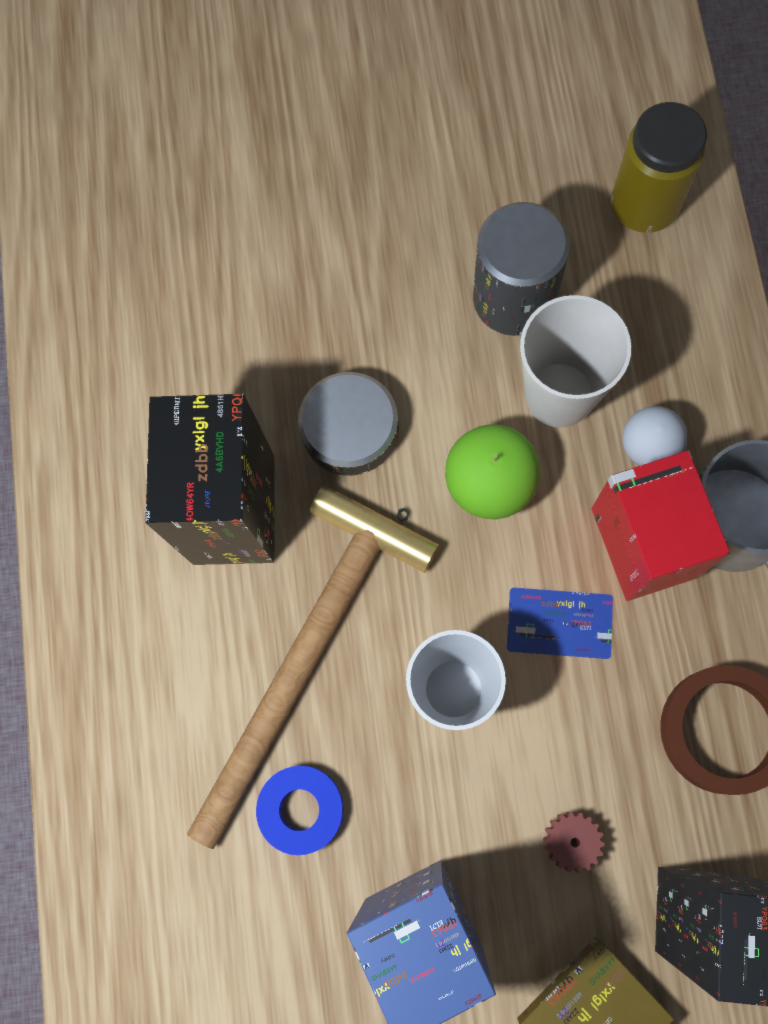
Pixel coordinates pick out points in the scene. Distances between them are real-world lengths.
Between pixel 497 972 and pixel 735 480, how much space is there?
17.56 inches

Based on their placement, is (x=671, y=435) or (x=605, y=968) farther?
(x=671, y=435)

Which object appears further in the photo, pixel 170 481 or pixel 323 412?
pixel 323 412

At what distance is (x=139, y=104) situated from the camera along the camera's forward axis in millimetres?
1054

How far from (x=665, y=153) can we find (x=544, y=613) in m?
0.386

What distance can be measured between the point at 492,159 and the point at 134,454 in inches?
16.75

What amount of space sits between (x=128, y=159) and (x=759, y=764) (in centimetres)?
77.6

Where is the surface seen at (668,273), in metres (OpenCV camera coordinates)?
(0.255, -0.214, 0.991)

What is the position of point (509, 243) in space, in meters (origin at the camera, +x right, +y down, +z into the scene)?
(0.100, -0.215, 0.885)

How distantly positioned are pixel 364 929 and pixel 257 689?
27.7 centimetres

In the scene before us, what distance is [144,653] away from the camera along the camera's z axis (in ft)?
3.058

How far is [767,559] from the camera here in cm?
88.3

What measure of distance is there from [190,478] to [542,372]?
343 mm

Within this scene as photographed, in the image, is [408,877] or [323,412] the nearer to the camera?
[408,877]

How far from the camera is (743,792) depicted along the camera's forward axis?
0.862 m

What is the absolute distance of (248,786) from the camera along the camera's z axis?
2.963ft

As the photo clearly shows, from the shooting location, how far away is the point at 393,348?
0.986m

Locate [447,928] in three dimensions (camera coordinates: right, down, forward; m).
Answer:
(0.039, 0.257, 0.683)

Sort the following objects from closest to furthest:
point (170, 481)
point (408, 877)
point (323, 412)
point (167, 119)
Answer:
point (170, 481)
point (408, 877)
point (323, 412)
point (167, 119)

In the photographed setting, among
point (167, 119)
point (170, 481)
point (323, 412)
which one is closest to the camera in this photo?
point (170, 481)

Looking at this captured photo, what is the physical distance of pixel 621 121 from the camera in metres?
1.028

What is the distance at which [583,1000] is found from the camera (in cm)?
82.9

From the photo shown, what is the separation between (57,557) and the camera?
95.5 cm
